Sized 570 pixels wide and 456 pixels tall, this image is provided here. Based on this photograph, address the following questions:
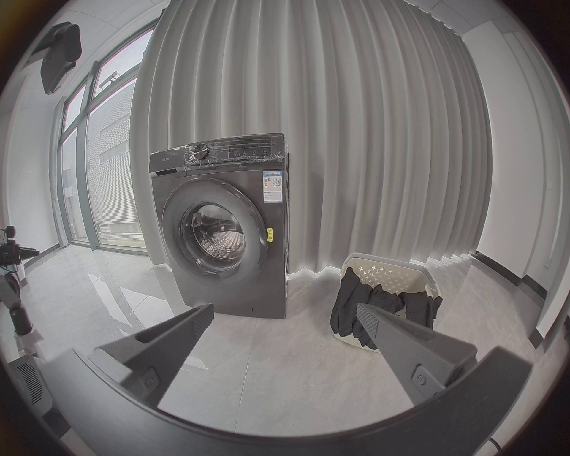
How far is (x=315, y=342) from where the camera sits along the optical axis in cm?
60.1

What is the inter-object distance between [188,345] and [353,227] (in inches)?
41.91

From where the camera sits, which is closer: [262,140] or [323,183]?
[262,140]

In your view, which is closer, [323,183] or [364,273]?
[364,273]

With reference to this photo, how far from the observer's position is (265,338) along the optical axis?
2.044ft

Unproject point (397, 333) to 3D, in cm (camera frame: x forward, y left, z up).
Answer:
(6.0, -5.9, -5.6)

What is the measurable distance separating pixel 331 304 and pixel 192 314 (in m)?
0.91

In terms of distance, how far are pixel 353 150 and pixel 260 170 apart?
2.256 ft

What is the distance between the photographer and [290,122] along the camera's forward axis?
0.79m

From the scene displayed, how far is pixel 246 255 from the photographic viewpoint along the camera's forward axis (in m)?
0.58

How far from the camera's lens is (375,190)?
3.066ft

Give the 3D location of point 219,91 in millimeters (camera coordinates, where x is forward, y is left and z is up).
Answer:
(762, 432, 903)

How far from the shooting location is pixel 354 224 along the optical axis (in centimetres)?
98.3

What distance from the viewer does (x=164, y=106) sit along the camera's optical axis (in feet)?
2.43

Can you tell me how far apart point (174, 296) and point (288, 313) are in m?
0.75

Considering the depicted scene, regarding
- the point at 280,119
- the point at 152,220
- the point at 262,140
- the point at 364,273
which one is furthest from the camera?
the point at 152,220

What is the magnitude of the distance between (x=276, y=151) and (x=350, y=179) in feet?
2.09

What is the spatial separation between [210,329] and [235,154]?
0.81 metres

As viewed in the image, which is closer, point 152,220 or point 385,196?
point 385,196

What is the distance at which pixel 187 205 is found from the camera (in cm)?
53.6

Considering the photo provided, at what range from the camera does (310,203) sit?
101.0 centimetres

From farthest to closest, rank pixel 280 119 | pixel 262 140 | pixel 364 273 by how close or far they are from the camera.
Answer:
pixel 280 119
pixel 364 273
pixel 262 140

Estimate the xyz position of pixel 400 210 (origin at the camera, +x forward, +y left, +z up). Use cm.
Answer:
(95.5, -83.2, 12.4)
